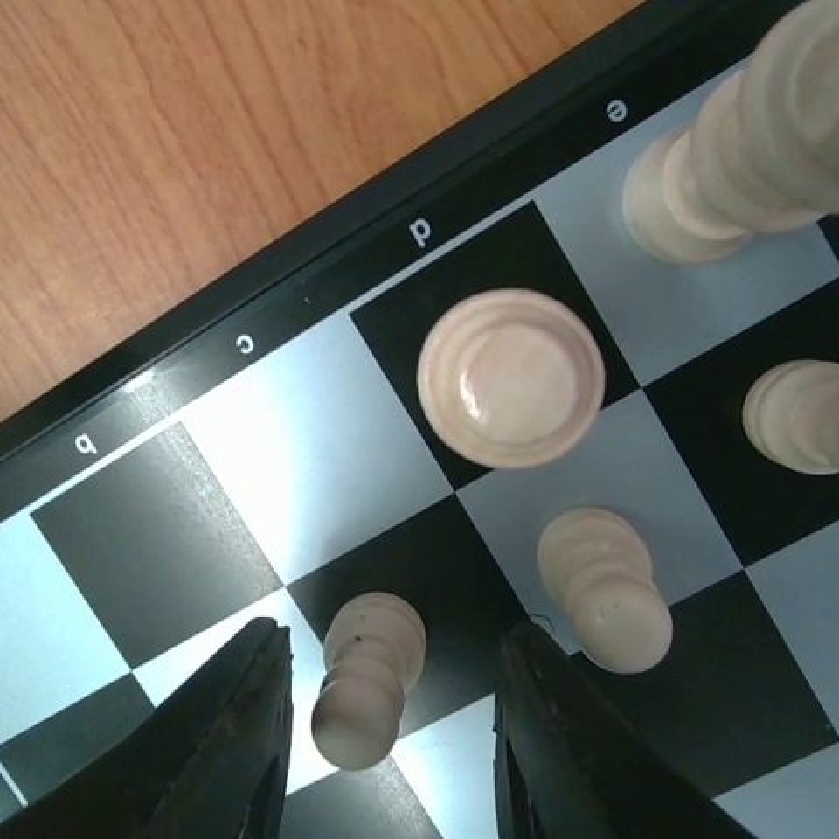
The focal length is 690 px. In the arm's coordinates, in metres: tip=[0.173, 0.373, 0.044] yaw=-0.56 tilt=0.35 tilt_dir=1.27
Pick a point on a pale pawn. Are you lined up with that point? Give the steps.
Pale pawn: at (817, 418)
Spot straight below the gripper: (399, 661)
Error right in the picture ≈ 0.052 m
Error up in the picture ≈ 0.035 m
Picture right, in the arm's axes = (cos(yaw), sin(yaw)) = (cos(-0.56), sin(-0.56)) = (0.847, -0.531)
Picture up, in the arm's axes = (-sin(yaw), cos(yaw)) = (0.531, 0.847)
Move = error right × picture right + error up × picture up = 0.052 × (0.847, -0.531) + 0.035 × (0.531, 0.847) = (0.063, 0.002) m
Target = tip + move = (0.173, 0.373) + (0.063, 0.002) = (0.236, 0.375) m
Length of the move = √(0.063² + 0.002²) = 0.063 m
Lined up (within 0.02 m)? 0.063 ≥ 0.02, so no
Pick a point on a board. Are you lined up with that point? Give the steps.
Board: at (242, 467)
Spot straight below the gripper: (399, 661)
Error right in the picture ≈ -0.026 m
Error up in the picture ≈ 0.025 m
Picture right, in the arm's axes = (cos(yaw), sin(yaw)) = (cos(-0.56), sin(-0.56)) = (0.847, -0.531)
Picture up, in the arm's axes = (-sin(yaw), cos(yaw)) = (0.531, 0.847)
Move = error right × picture right + error up × picture up = -0.026 × (0.847, -0.531) + 0.025 × (0.531, 0.847) = (-0.009, 0.035) m
Target = tip + move = (0.173, 0.373) + (-0.009, 0.035) = (0.164, 0.408) m
Length of the move = √((-0.009)² + 0.035²) = 0.036 m
Lined up (within 0.02 m)? 0.036 ≥ 0.02, so no
